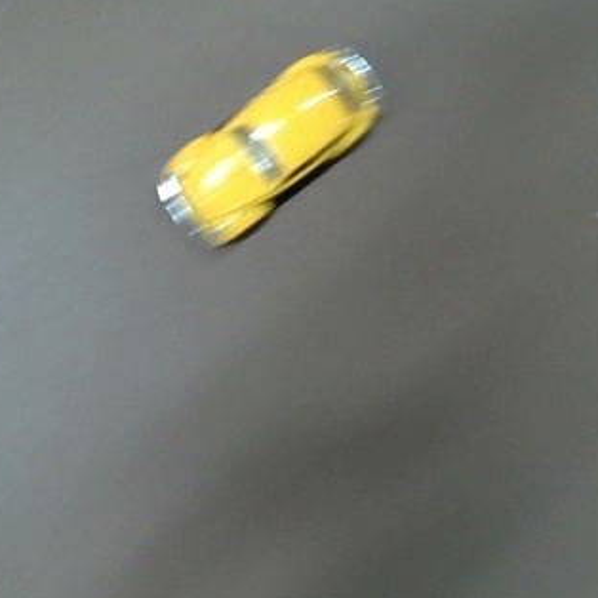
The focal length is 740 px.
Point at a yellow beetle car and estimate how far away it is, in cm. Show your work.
Location: (223, 181)
Opposite edges: (245, 107), (301, 180)
Span in pixels = √((301 - 245)² + (180 - 107)²) = 92 px
True span ≈ 4.1 cm
Depth = focal length · true span / span in pixels = 740 · 4.1 / 92 = 33.0 cm
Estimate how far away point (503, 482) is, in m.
0.396
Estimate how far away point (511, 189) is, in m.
0.392
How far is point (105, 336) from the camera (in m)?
0.355
